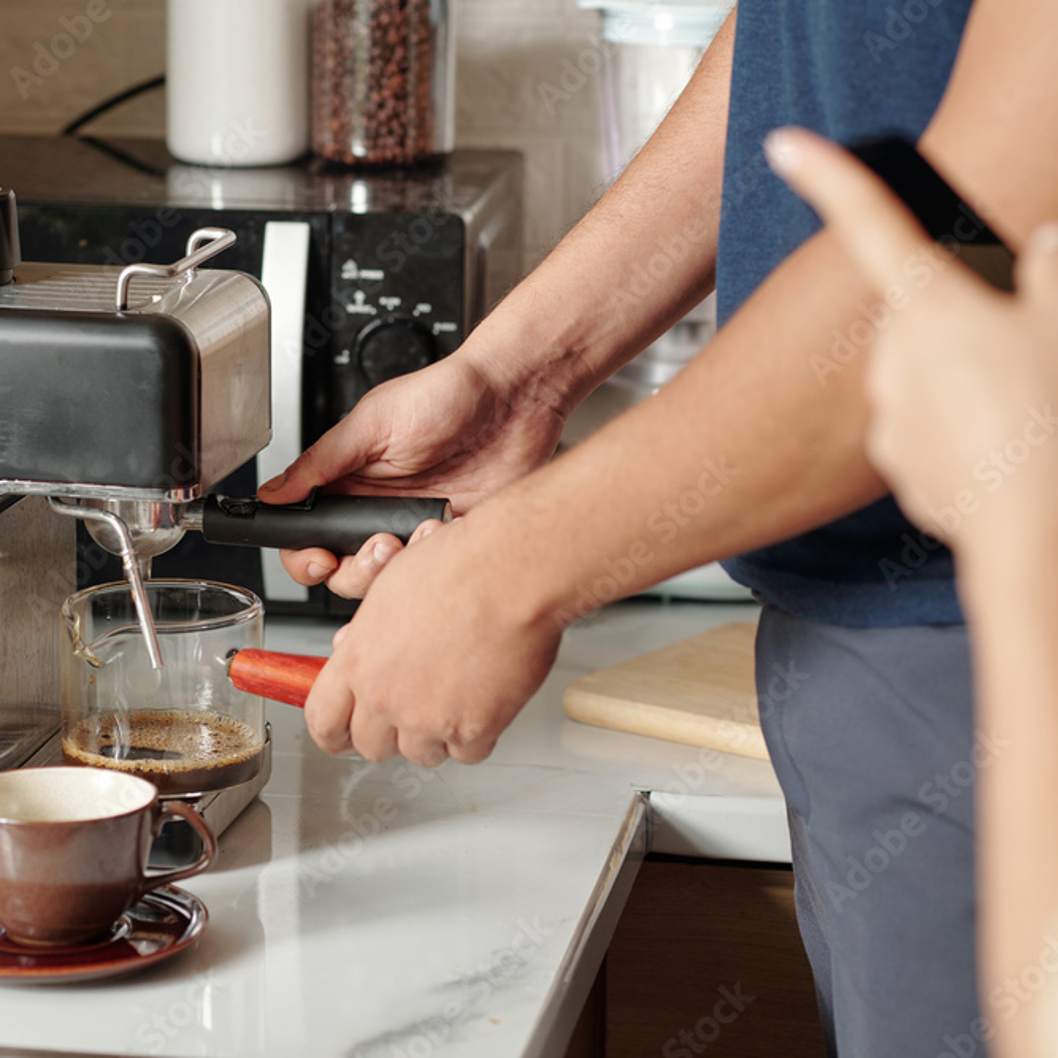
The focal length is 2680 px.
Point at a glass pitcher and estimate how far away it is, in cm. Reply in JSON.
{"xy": [167, 698], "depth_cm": 130.8}
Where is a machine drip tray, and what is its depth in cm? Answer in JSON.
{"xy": [208, 806], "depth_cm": 129.1}
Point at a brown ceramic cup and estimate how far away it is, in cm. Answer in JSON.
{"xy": [65, 847], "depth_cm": 114.9}
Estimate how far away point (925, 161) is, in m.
1.010
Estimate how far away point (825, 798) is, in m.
1.146
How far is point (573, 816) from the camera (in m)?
1.365
